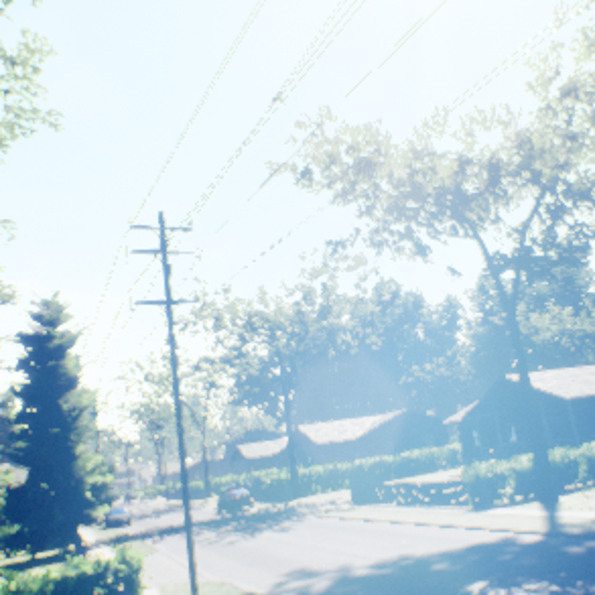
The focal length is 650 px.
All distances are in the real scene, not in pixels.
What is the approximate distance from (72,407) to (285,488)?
62.4 ft

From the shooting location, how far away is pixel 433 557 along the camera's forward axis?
19142 mm

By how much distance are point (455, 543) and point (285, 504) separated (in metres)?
31.0

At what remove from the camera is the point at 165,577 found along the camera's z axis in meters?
24.0

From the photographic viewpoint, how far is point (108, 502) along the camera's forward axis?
4282 cm

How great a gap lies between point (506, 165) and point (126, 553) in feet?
73.4

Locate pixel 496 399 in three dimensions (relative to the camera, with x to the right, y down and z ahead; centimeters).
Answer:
(1431, 721, 4475)

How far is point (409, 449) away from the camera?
6949cm

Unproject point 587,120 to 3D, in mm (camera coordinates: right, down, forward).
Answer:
(12604, -7590, 26706)

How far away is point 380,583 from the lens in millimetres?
16853

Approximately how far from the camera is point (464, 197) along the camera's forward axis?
33.1 metres

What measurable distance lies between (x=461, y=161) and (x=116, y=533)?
37.3 meters

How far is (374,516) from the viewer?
3166 cm

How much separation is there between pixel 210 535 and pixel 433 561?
2161cm

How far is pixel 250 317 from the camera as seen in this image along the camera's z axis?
60.8m

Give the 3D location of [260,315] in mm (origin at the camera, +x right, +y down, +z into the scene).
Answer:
(-3210, 1854, 65830)

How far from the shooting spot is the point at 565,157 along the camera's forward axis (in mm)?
25920

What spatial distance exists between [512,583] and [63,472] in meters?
32.9

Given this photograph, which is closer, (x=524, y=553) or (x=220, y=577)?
(x=524, y=553)
